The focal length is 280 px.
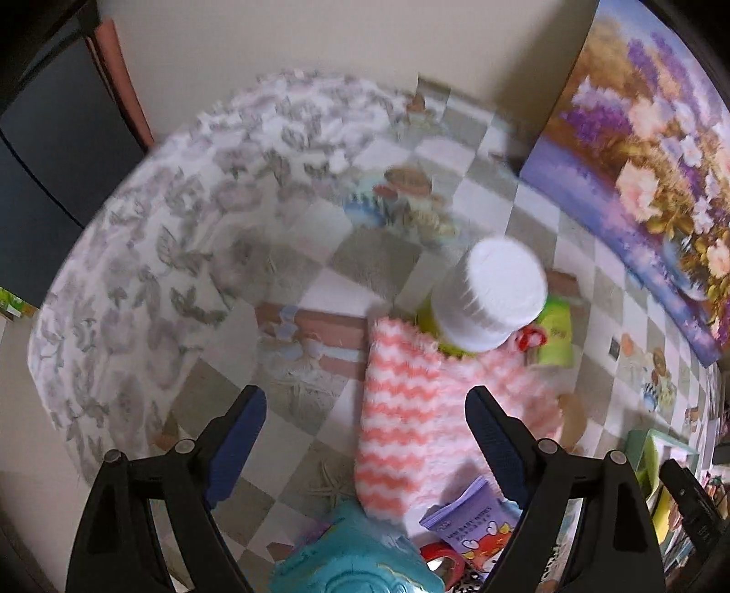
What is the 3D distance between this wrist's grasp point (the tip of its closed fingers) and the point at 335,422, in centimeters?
8.5

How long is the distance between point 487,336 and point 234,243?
0.750 ft

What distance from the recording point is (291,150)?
0.286m

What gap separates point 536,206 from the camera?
0.280 metres

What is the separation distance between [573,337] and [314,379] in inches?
10.03

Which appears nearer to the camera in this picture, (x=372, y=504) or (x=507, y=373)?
(x=372, y=504)

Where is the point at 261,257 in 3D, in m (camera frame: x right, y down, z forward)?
(-0.093, -0.050, 0.237)

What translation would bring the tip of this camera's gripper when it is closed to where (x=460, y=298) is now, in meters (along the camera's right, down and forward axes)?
(0.050, -0.042, 0.007)

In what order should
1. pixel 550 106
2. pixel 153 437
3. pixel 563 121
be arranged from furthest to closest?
pixel 550 106, pixel 563 121, pixel 153 437

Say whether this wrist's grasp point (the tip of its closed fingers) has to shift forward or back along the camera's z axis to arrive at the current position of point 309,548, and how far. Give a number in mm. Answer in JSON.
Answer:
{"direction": "back", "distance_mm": 20}

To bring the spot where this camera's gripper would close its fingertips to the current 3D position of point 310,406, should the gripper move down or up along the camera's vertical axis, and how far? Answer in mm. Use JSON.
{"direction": "down", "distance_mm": 35}

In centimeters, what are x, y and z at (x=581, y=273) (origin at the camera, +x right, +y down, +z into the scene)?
(25.5, -4.6, 25.4)

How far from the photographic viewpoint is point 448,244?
0.826ft

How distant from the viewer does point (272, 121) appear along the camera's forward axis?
0.307 meters

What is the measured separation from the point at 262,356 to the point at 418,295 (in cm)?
13.7

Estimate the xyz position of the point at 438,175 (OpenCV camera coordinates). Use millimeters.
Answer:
(84, -155, 282)

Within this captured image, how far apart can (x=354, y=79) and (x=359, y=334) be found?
1.447ft

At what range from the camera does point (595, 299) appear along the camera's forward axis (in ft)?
0.802

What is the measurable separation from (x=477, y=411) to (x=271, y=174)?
29.7cm

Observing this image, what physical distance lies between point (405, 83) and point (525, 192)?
0.867 ft

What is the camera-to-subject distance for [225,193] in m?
0.261

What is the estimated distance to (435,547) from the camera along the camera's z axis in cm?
16.1

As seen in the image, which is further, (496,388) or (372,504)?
(496,388)

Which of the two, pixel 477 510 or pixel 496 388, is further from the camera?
pixel 496 388

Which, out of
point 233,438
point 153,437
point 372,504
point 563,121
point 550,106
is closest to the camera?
point 233,438

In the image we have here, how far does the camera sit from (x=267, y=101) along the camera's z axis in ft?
1.073

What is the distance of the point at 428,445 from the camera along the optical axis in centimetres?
18.4
